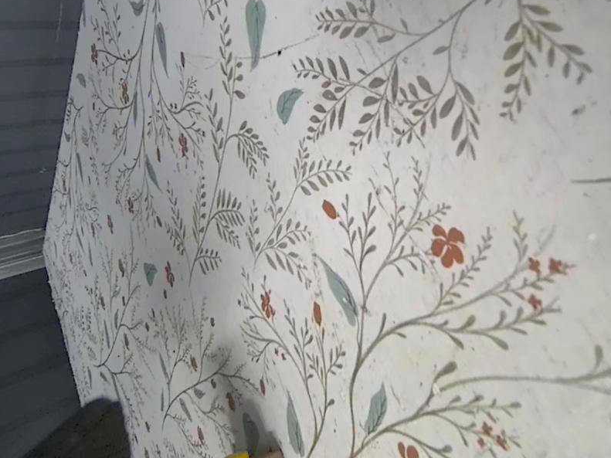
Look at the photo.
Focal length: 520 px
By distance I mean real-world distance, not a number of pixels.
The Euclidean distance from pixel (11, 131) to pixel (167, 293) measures 0.379 metres.
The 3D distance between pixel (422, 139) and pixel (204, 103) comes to 0.168 metres.
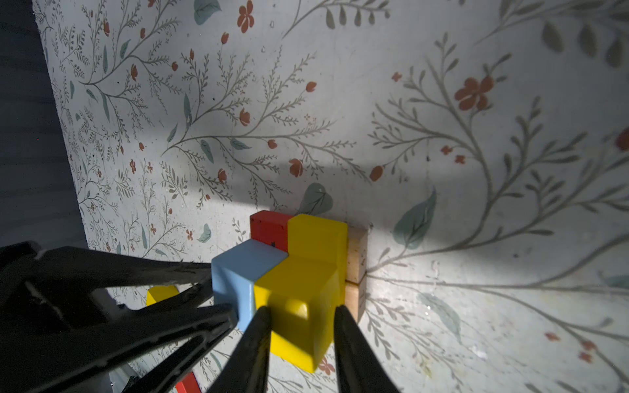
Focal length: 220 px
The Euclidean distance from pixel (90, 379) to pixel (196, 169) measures 0.157 metres.
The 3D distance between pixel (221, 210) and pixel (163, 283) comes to 0.088 metres.
